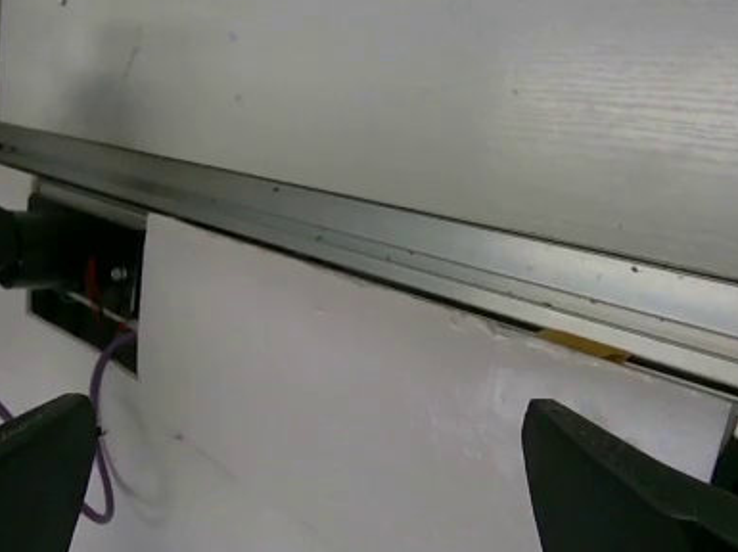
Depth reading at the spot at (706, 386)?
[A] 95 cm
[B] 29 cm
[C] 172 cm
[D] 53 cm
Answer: B
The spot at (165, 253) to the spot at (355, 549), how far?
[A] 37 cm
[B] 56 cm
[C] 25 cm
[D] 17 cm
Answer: C
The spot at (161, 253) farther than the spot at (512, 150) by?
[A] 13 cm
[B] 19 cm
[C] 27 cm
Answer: B
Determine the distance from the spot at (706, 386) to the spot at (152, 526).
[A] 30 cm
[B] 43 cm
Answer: B
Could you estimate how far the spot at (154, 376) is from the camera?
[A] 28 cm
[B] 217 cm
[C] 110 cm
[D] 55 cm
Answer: D
